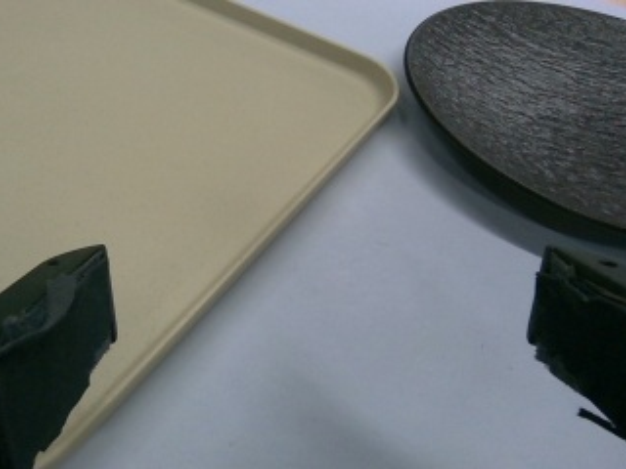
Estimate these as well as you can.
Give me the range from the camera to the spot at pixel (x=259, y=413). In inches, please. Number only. 5.4
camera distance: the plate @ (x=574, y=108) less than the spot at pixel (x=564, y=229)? no
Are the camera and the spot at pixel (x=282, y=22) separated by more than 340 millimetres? no
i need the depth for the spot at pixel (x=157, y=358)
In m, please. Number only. 0.139
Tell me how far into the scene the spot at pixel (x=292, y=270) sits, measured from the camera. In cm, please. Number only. 17.2
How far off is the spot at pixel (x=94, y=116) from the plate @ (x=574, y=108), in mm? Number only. 267
